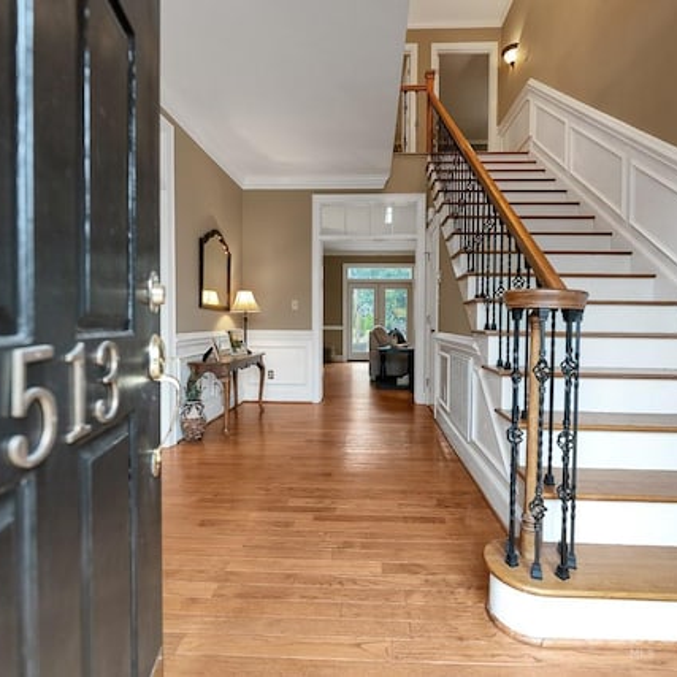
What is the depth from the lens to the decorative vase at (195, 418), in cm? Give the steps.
Edge pixels: (193, 400), (193, 441)
Real size across the line of sight ≈ 33.5 cm
Apparent size = 441 − 400 = 41 px
Focal length ≈ 450 px
Distance = focal length × real size / apparent size = 450 × 33.5 / 41 = 367.7 cm
